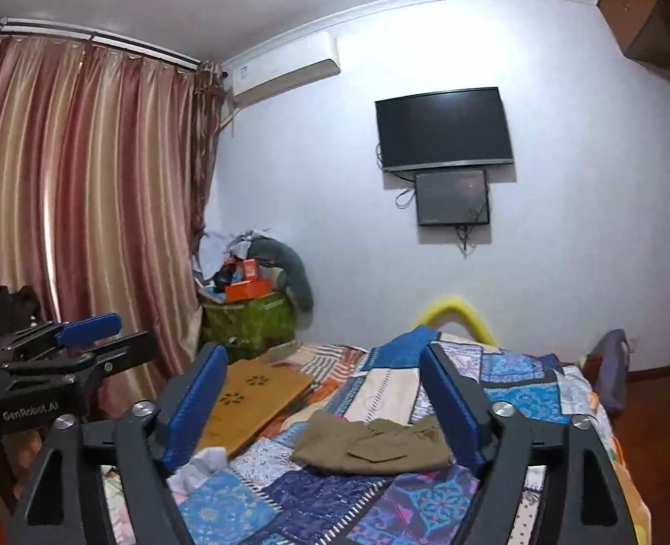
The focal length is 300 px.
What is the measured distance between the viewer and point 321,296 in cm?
191.7

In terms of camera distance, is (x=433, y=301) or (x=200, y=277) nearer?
(x=433, y=301)

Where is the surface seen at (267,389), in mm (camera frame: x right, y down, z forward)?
(-213, 370, 886)

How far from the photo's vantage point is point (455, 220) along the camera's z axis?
4.711 feet

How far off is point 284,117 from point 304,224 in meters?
0.783

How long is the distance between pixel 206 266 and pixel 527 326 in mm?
1998

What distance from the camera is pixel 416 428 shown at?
1.732 ft

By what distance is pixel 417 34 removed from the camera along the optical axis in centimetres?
136.6

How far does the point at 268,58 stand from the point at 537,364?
2.295m

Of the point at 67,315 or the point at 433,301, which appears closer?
the point at 67,315

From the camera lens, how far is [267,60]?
67.11 inches

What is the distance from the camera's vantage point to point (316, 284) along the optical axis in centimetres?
192.1

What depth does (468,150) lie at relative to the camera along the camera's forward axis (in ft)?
4.433

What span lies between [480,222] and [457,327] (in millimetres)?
579

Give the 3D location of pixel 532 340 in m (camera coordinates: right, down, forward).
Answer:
(1.103, 0.372, 1.374)

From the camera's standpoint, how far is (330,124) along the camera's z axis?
1730 millimetres

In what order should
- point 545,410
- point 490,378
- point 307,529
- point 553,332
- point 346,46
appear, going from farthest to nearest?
point 346,46
point 553,332
point 490,378
point 545,410
point 307,529

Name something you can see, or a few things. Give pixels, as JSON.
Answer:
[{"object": "curtain", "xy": [63, 192]}]
